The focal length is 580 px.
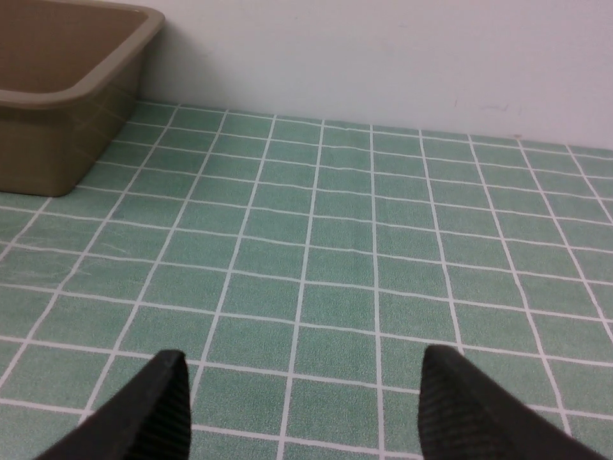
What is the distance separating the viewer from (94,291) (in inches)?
13.50

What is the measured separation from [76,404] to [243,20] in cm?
37.8

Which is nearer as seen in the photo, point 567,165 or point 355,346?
point 355,346

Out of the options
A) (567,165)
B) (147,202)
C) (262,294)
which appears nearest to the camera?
(262,294)

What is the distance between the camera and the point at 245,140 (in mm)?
526

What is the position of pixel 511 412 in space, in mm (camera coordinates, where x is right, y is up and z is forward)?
(31, -28, 88)

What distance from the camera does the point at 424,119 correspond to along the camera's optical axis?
1.897ft

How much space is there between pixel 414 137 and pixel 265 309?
0.290 m

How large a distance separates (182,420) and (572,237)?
405mm

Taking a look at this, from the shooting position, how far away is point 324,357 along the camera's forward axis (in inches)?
12.50

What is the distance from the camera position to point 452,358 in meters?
0.108

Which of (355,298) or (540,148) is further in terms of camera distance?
(540,148)

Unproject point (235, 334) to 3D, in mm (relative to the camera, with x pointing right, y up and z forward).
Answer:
(-40, -59, 325)

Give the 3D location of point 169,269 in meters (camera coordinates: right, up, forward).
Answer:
(-0.087, -0.025, 0.366)

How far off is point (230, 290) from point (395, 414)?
4.90 inches

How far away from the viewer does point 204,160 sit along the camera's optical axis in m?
0.489

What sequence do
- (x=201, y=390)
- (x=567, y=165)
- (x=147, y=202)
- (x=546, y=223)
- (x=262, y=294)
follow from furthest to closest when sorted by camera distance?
1. (x=567, y=165)
2. (x=546, y=223)
3. (x=147, y=202)
4. (x=262, y=294)
5. (x=201, y=390)

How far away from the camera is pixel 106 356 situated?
0.994 ft

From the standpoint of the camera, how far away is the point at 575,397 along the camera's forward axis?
1.032 feet

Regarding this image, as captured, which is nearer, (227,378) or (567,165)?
(227,378)

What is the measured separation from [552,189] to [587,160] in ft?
0.261

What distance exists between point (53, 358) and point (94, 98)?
0.658ft

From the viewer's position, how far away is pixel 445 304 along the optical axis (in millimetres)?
366
